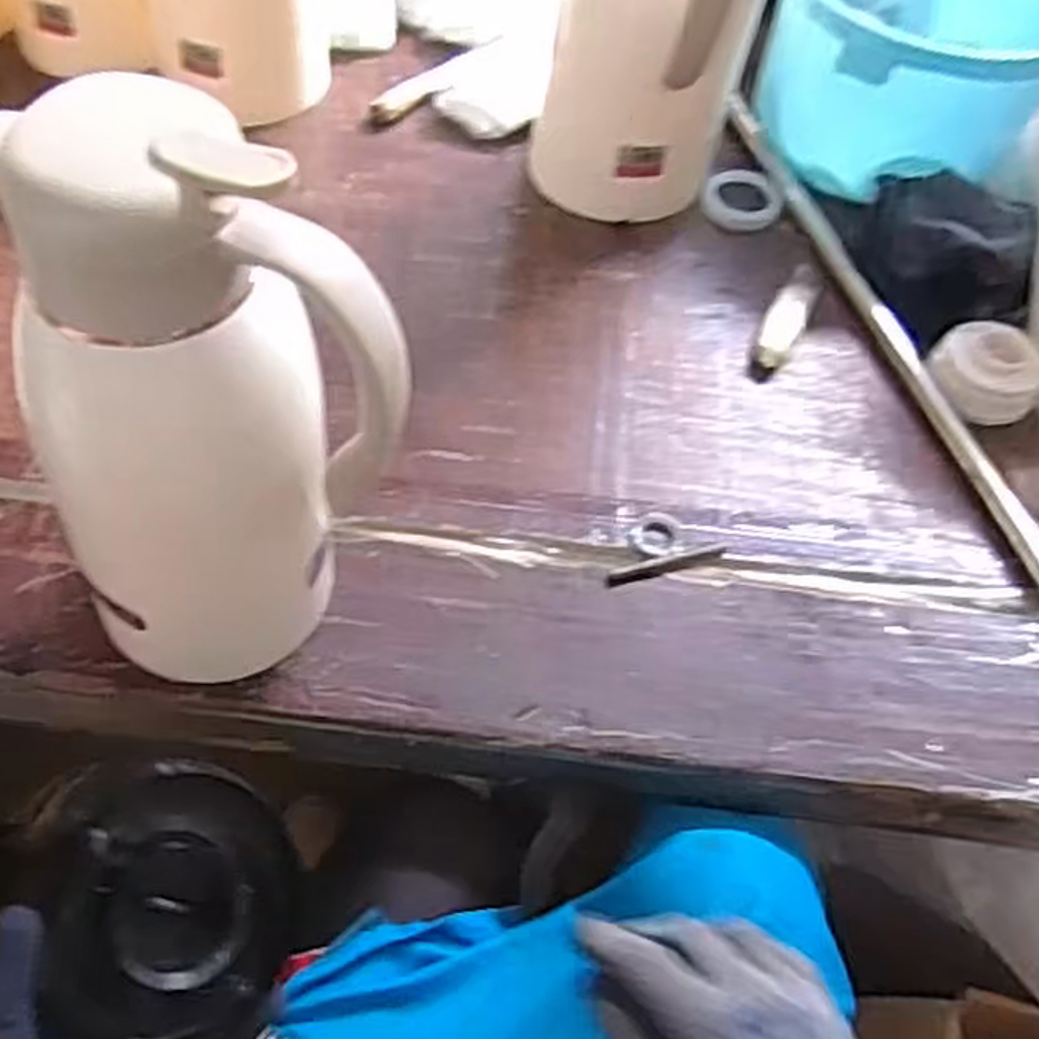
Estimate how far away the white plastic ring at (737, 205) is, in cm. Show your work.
Opposite edges: (701, 200), (784, 200)
Actual size: about 6.0 cm
Apparent size = 784 - 701 = 83 px
Focal length: about 1040 px
Depth = focal length * actual size / apparent size = 1040 * 6.0 / 83 = 75.2 cm
